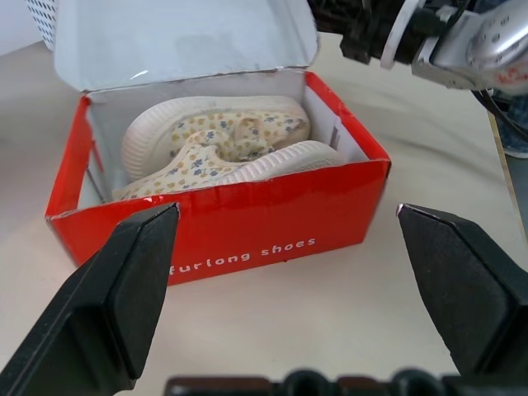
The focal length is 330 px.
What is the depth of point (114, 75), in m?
0.252
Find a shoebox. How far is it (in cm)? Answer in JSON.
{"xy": [266, 226], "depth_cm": 20.1}
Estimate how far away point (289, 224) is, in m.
0.206
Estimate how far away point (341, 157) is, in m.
0.225
